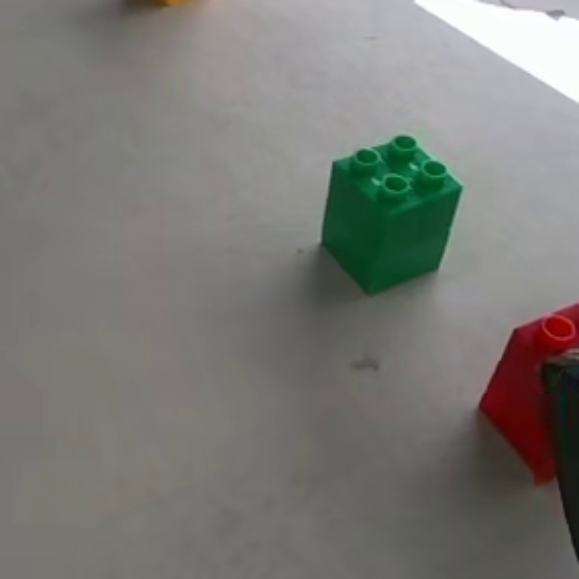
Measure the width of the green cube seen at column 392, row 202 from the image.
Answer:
51 millimetres
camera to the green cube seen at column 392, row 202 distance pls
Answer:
251 millimetres
